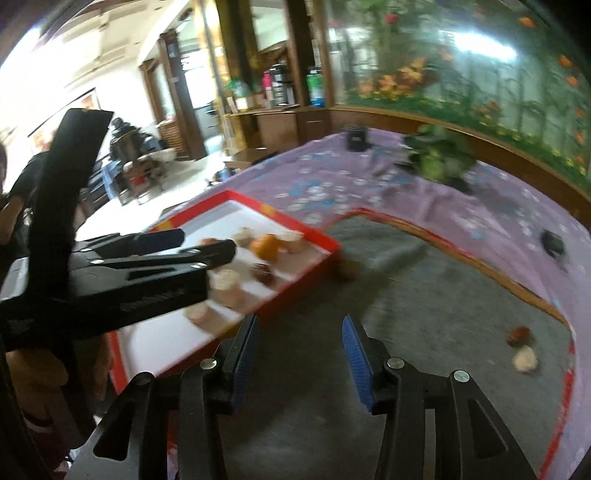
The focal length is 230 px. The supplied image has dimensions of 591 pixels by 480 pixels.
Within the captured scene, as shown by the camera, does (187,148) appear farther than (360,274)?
Yes

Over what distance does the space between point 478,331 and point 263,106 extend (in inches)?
83.25

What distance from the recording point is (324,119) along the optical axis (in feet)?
4.387

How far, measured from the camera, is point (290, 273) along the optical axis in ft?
0.804

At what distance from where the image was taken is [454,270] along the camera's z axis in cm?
21.9

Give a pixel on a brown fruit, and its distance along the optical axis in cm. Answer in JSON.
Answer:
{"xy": [348, 269], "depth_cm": 22.8}

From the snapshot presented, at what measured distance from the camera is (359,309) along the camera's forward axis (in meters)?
0.208

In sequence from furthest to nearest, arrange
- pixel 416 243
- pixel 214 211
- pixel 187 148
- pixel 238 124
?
pixel 187 148 > pixel 238 124 > pixel 214 211 > pixel 416 243

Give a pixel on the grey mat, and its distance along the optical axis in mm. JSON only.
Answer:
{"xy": [424, 295], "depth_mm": 208}

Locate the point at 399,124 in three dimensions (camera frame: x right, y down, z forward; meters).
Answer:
(0.586, -0.794, 1.040)

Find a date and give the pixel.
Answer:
(519, 334)

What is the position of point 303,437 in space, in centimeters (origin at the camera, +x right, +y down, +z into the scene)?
(0.4, 13.2, 13.5)

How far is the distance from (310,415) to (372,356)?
0.108m

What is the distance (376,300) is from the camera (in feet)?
0.699

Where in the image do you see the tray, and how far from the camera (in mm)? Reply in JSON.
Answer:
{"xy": [296, 291], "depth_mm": 211}

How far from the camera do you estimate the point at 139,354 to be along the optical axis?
0.183 meters

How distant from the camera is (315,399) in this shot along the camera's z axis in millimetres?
156

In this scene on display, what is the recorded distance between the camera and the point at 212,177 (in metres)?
2.171

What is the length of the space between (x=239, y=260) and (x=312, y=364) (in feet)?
0.495

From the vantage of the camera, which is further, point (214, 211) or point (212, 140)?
point (212, 140)

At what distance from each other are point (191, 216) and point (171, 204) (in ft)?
7.439
